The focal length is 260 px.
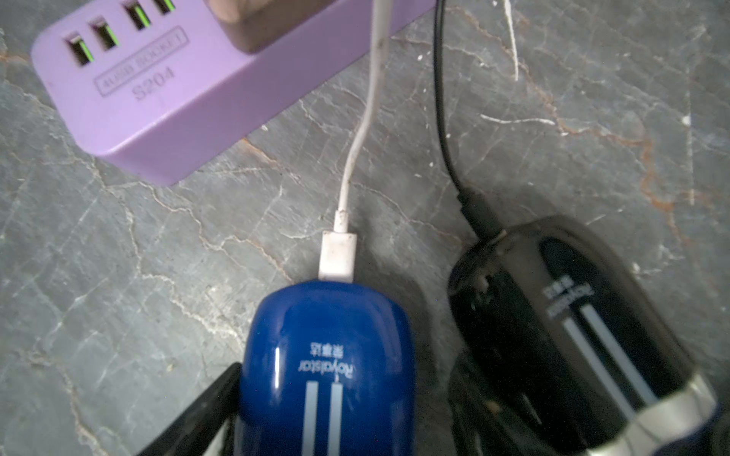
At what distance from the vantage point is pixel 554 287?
7.4 centimetres

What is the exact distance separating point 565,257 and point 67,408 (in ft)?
0.605

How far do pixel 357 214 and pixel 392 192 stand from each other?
0.017 metres

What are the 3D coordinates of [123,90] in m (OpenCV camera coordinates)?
(-0.073, -0.041, 0.082)

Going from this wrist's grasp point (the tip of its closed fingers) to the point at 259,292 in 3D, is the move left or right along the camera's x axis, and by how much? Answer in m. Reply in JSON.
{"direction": "left", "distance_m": 0.038}

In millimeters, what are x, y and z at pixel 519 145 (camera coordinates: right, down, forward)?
(75, -34, 113)

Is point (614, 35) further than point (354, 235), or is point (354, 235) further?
point (614, 35)

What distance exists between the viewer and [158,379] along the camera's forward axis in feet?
0.329

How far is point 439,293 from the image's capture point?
0.346ft

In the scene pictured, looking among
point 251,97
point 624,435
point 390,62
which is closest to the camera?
point 624,435

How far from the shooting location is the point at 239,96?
9.2 centimetres

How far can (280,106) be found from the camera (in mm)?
111

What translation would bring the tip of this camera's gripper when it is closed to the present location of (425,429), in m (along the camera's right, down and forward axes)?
(0.028, 0.022, 0.004)

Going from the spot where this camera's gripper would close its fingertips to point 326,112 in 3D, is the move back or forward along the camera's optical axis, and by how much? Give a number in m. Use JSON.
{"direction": "forward", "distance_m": 0.019}

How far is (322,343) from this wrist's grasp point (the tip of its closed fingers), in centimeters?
3.1

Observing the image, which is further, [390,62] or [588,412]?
[390,62]

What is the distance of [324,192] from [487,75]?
3.56 inches

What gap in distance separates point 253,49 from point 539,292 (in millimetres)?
113

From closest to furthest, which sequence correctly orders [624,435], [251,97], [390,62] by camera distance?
[624,435], [251,97], [390,62]

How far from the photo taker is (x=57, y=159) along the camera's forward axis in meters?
0.111

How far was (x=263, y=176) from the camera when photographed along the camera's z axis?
110 mm

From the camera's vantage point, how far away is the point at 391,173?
0.111 meters

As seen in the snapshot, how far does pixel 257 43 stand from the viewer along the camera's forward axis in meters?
0.082

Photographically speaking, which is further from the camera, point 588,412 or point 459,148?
point 459,148

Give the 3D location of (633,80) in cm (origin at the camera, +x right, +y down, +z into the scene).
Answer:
(12.9, -6.3, 11.7)

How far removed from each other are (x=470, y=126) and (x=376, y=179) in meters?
0.048

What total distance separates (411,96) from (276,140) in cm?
6.3
